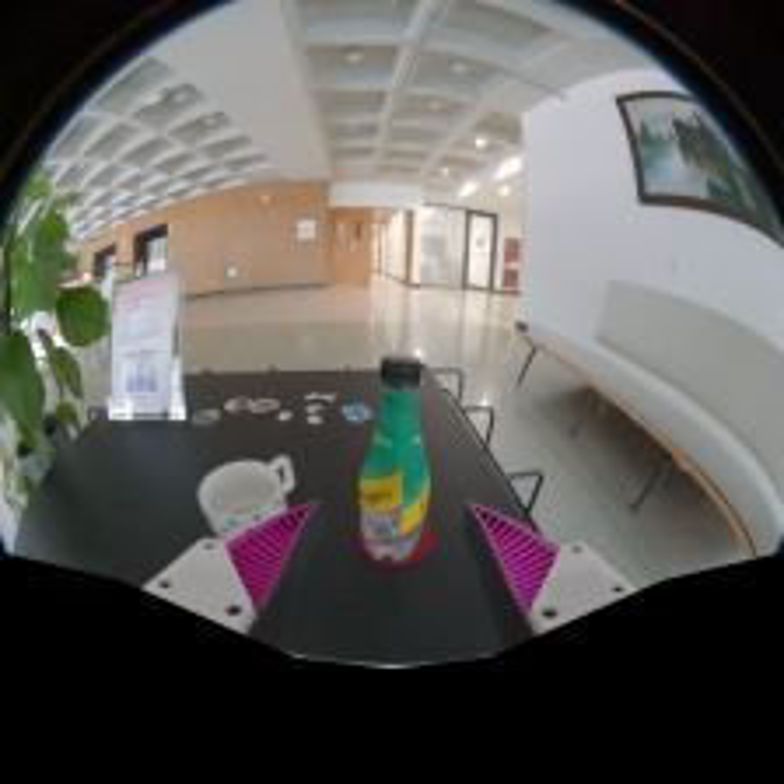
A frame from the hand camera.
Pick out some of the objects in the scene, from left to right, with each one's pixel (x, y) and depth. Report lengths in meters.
- clear acrylic sign holder: [148, 313], 0.479 m
- small sticker: [204, 418], 0.532 m
- white mug: [232, 498], 0.296 m
- small sticker: [239, 404], 0.600 m
- wooden door: [348, 229], 6.755 m
- small sticker: [358, 411], 0.600 m
- green bottle: [393, 474], 0.234 m
- red coaster: [425, 544], 0.311 m

